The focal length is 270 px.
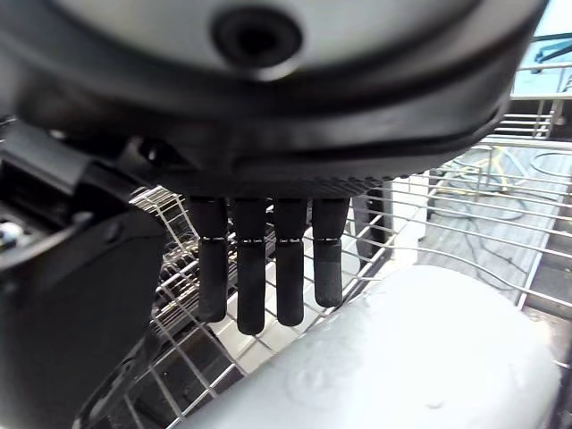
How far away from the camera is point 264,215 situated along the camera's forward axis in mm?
123

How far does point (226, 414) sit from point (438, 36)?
94mm

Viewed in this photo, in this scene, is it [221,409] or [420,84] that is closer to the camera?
[420,84]

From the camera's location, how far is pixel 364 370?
0.079 metres

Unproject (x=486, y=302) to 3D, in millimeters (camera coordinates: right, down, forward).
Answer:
(76, 29, 100)

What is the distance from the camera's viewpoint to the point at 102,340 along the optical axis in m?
0.071

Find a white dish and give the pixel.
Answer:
(402,358)

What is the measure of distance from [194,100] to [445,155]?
2.29 inches

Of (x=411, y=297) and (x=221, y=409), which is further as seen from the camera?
(x=411, y=297)

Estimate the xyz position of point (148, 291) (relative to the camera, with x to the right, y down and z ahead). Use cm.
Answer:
(-4.0, 2.0, 8.0)

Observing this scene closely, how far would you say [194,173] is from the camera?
6.8cm

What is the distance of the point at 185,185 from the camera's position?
7.6cm

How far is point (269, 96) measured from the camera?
0.052 m

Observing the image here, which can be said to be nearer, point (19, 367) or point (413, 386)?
point (19, 367)

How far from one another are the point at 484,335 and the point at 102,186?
12.4 cm

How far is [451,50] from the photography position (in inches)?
1.81

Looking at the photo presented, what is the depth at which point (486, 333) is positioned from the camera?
9.0 cm

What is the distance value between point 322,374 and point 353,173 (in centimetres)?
5.9
